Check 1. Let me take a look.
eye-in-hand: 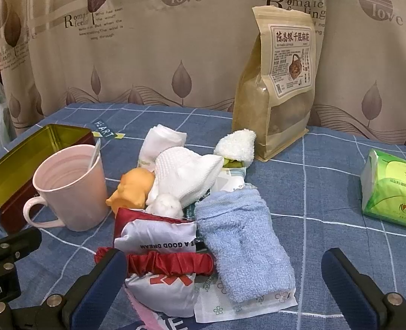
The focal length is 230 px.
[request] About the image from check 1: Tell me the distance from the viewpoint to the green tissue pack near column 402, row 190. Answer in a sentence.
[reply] The camera is separated from the green tissue pack near column 402, row 190 by 21.5 centimeters.
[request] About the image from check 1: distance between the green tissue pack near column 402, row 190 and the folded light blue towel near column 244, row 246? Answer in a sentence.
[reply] distance from the green tissue pack near column 402, row 190 to the folded light blue towel near column 244, row 246 is roughly 22.4 centimeters
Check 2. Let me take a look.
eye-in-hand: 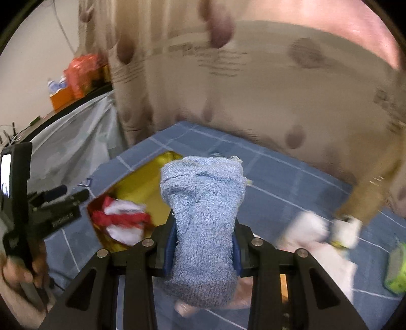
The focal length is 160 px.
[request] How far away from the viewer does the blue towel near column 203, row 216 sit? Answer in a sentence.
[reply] In this image, the depth of the blue towel near column 203, row 216 is roughly 9.7 centimeters.
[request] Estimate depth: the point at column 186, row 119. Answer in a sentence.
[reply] The camera sees the point at column 186, row 119 at a depth of 58.7 centimeters.
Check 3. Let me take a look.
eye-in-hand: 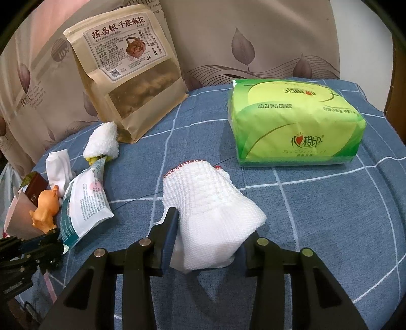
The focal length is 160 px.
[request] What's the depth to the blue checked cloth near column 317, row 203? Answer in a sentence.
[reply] Looking through the camera, the blue checked cloth near column 317, row 203 is about 10.9 centimeters away.
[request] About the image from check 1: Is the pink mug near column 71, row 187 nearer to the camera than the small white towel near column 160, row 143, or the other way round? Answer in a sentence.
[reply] Looking at the small white towel near column 160, row 143 and the pink mug near column 71, row 187, the camera sits closer to the pink mug.
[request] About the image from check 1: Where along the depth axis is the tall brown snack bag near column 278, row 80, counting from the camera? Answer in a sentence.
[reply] The tall brown snack bag near column 278, row 80 sits 32.7 centimeters from the camera.
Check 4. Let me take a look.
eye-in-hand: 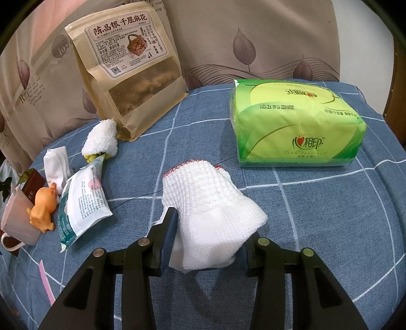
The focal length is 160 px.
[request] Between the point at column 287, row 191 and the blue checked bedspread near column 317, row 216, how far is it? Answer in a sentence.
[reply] The actual distance between the blue checked bedspread near column 317, row 216 and the point at column 287, row 191 is close to 3.7 centimeters.
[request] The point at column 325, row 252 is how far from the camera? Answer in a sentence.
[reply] The depth of the point at column 325, row 252 is 8.2 centimeters.
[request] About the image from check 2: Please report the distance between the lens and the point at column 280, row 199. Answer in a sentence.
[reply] Looking through the camera, the point at column 280, row 199 is about 29.5 centimeters away.
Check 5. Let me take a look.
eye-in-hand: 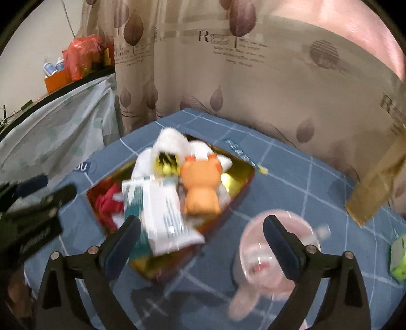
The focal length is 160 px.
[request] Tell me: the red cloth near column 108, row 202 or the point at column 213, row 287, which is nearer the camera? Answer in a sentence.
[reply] Of the red cloth near column 108, row 202 and the point at column 213, row 287, the camera is closer to the point at column 213, row 287.
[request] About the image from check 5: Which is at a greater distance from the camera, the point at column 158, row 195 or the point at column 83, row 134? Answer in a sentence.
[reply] As for the point at column 158, row 195 and the point at column 83, row 134, the farther away is the point at column 83, row 134.
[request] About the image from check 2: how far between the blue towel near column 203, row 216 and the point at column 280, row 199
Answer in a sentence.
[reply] Measured point to point, the blue towel near column 203, row 216 and the point at column 280, row 199 are 25.8 centimeters apart.
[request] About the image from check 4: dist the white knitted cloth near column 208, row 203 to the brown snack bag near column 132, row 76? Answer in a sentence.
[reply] The straight-line distance between the white knitted cloth near column 208, row 203 and the brown snack bag near column 132, row 76 is 22.2 centimeters.
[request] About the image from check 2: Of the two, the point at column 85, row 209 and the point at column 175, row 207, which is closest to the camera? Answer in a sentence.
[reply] Of the point at column 85, row 209 and the point at column 175, row 207, the shallower in depth is the point at column 175, row 207.
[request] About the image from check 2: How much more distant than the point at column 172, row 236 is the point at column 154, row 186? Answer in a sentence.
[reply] The difference in camera distance, the point at column 154, row 186 minus the point at column 172, row 236, is 25.2 centimeters.
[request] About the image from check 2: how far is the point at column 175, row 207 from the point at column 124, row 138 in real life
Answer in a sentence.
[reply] The distance from the point at column 124, row 138 to the point at column 175, row 207 is 80.4 centimeters.
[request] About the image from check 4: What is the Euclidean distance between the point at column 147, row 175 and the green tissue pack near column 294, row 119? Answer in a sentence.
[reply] The point at column 147, row 175 and the green tissue pack near column 294, row 119 sit about 16.1 centimeters from each other.
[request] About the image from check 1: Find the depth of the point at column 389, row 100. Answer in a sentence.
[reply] From where the picture was taken, the point at column 389, row 100 is about 37.5 centimeters away.
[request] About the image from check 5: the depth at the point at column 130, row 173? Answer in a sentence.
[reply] The image puts the point at column 130, row 173 at a depth of 26.0 centimeters.
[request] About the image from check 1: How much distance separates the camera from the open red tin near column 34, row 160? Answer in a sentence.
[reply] The open red tin near column 34, row 160 sits 41.3 centimeters from the camera.
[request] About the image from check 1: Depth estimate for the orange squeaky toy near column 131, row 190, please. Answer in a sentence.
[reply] The estimated depth of the orange squeaky toy near column 131, row 190 from the camera is 26.0 centimeters.
